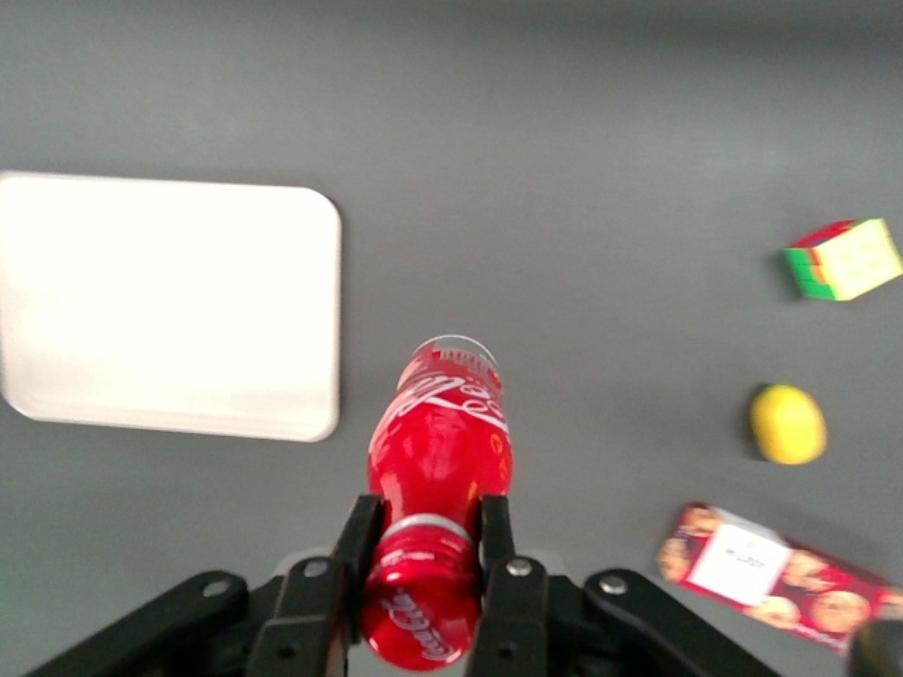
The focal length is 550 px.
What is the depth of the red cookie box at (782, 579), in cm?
58.8
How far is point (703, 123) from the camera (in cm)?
52.6
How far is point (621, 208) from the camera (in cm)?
54.3
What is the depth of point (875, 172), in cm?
52.6
